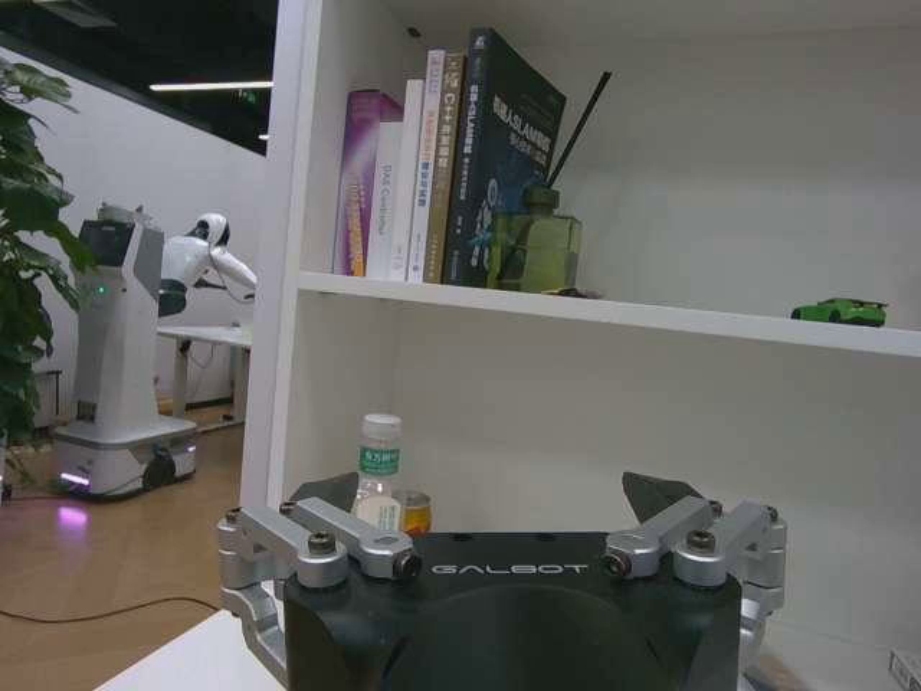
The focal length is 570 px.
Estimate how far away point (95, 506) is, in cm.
255.1
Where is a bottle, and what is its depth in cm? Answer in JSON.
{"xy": [379, 454], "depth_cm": 58.0}
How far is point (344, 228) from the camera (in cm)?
62.9
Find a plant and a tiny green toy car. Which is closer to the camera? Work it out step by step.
Plant: pixel (33, 197), depth ≈ 187.8 cm
Tiny green toy car: pixel (839, 310), depth ≈ 46.9 cm
Compare the depths: 46.9 < 187.8
Closer to the camera: tiny green toy car
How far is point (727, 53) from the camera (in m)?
0.646
